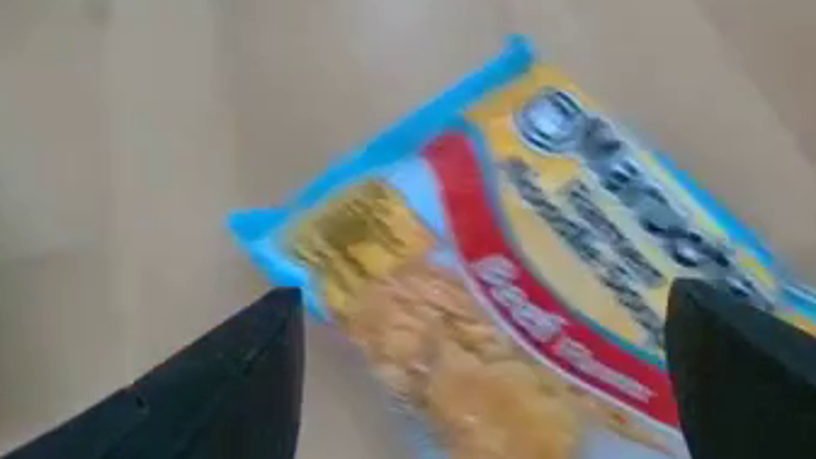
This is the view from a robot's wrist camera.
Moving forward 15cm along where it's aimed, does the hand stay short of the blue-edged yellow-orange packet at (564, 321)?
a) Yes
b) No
b

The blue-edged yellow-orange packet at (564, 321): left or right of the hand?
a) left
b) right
b

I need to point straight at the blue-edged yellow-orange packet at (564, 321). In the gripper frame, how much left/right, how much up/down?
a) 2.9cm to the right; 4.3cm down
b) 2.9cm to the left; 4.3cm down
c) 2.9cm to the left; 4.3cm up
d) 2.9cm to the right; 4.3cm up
a

